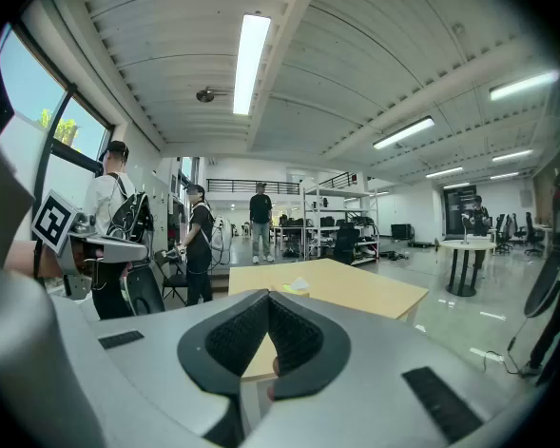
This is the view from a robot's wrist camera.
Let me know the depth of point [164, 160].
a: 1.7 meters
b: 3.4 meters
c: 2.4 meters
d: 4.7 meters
c
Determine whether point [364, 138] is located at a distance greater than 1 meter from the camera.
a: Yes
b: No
a
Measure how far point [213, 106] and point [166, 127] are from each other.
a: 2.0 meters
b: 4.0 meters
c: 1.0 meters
c
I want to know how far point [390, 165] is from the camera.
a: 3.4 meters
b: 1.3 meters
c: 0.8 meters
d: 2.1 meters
a
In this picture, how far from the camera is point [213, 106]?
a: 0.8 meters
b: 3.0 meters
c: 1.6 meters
c
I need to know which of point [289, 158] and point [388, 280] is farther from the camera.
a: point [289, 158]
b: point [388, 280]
a
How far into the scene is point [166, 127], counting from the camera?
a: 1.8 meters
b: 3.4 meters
a
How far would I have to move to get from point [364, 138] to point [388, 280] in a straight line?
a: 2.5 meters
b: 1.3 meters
a
